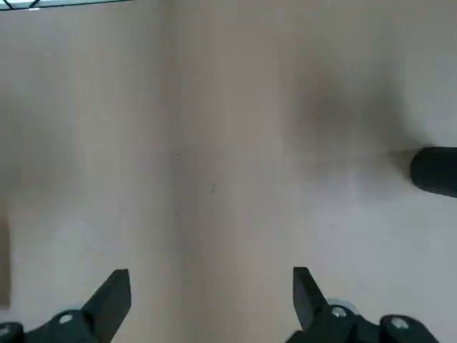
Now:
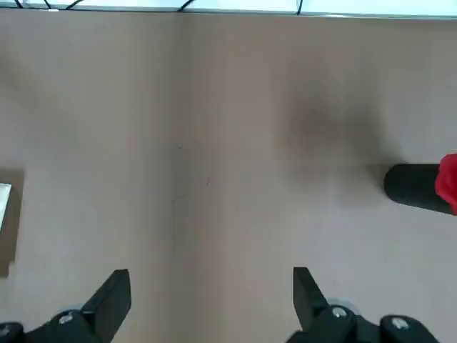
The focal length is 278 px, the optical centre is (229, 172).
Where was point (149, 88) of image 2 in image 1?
[136, 90]
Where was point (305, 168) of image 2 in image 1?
[320, 163]
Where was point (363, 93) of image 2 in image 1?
[380, 71]
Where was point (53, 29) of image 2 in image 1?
[20, 32]
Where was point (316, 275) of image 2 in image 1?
[339, 277]
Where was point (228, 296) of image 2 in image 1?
[246, 307]
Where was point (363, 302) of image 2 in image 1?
[392, 301]
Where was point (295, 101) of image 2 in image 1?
[303, 89]
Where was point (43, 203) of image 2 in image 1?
[37, 228]
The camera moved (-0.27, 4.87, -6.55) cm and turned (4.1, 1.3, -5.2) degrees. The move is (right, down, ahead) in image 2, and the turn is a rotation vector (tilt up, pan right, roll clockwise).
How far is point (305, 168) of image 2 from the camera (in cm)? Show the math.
Same point in image 1: (320, 163)
Lens distortion: small
Corrected for the turn = (320, 163) rotated by (-4.1, -1.3, 5.2) degrees = (313, 191)
Parallax in y = 191 - 168 = 23 px
Pixels from centre = 191 - 172 = 19 px
Depth = (focal length * move down - pixels from centre * move ahead) / parallax = (278 * 4.87 - 19 * (-6.55)) / 23 = (1353.86 - (-124.45)) / 23 = 1478.31 / 23 = 64.3 cm
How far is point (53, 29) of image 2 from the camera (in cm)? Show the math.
Same point in image 1: (20, 32)
Lens distortion: small
Corrected for the turn = (20, 32) rotated by (-4.1, -1.3, 5.2) degrees = (30, 36)
Parallax in x = 30 - 53 = -23 px
Pixels from centre = 30 - 229 = -199 px
Depth = (focal length * move right - pixels from centre * move ahead) / parallax = (278 * (-0.27) - (-199) * (-6.55)) / (-23) = (-75.06 - 1303.45) / (-23) = -1378.51 / (-23) = 59.9 cm
